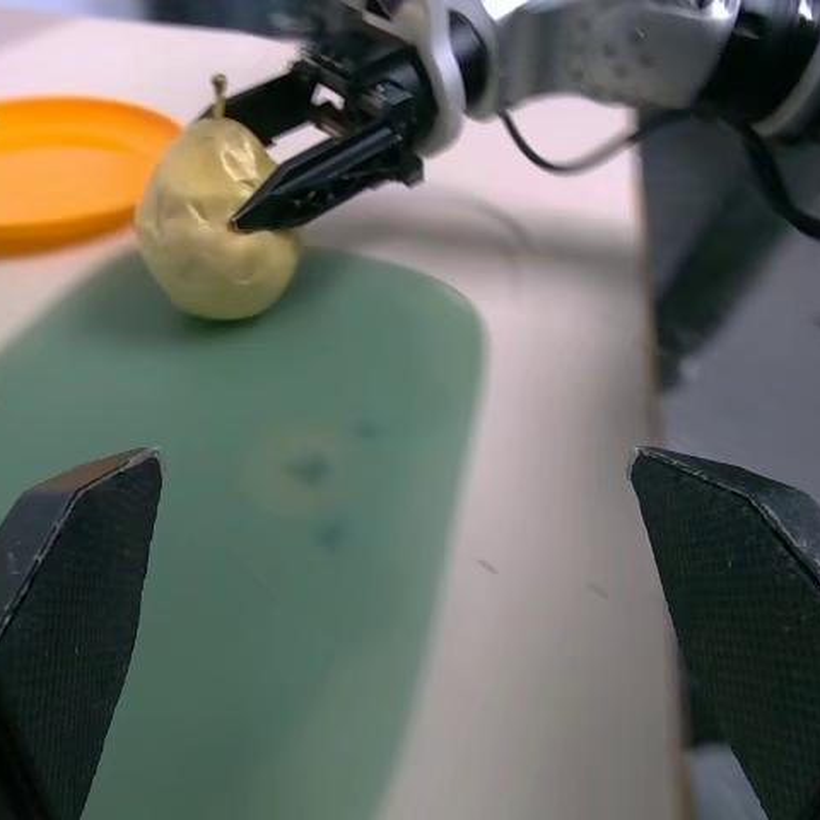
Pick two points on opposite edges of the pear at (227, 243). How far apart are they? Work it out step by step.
True size ≈ 8.1 cm
Endpoints: (169, 147), (268, 309)
Size in the image = √((268 − 169)² + (309 − 147)²) = 190 px
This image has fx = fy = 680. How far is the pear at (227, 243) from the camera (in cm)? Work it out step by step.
Depth = focal length × true size ÷ size in the image = 680 × 8.1 ÷ 190 = 29.0 cm
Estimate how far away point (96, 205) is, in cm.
40.7
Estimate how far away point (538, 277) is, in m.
0.362
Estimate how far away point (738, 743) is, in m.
0.076
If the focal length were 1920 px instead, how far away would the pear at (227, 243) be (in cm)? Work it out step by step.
Depth = focal length × true size ÷ size in the image = 1920 × 8.1 ÷ 190 = 81.9 cm
